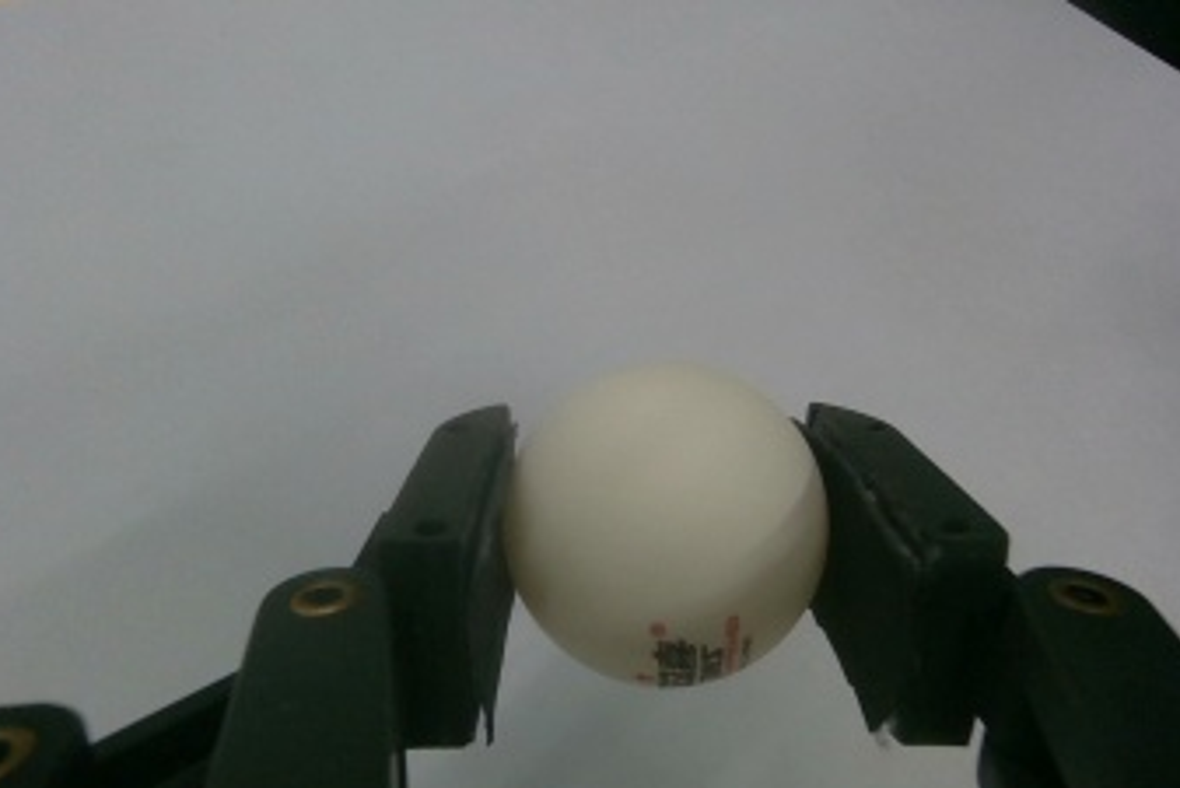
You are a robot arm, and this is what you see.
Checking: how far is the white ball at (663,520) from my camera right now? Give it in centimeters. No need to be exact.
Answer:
7
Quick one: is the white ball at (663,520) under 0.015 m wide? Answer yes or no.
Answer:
no
